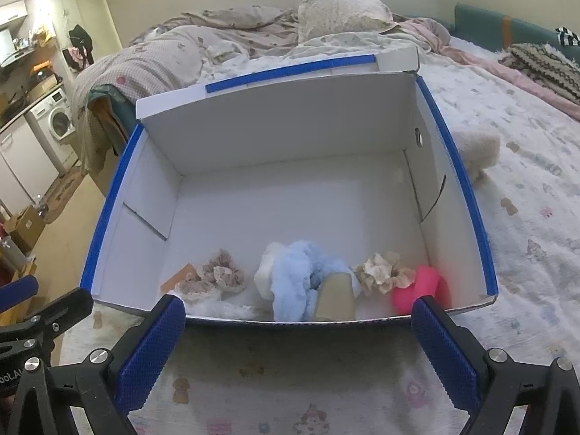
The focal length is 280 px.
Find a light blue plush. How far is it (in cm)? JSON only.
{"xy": [301, 268], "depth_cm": 23.5}
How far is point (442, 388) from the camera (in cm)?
18.2
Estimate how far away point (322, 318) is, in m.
0.219
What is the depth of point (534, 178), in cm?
31.2
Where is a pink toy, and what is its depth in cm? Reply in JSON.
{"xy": [429, 282], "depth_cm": 22.2}
